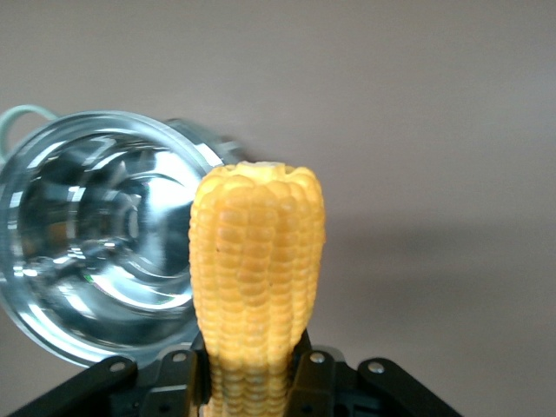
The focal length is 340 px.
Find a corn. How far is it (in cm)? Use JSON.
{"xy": [257, 228], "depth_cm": 10.8}
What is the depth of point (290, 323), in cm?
12.1
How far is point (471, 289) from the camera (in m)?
0.41
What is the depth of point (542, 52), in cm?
37.4
